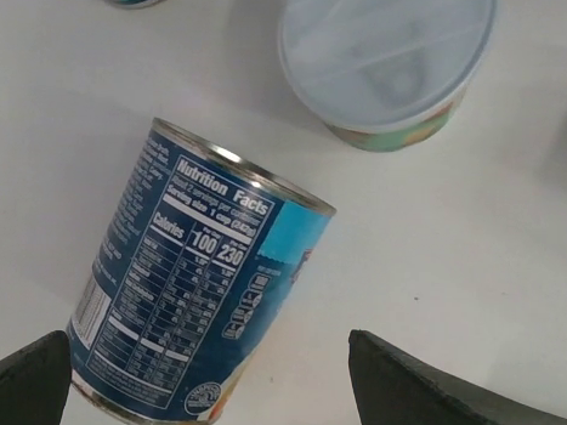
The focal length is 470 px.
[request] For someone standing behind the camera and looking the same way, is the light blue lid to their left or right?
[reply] Right.
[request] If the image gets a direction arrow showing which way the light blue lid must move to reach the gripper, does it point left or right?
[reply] Left.
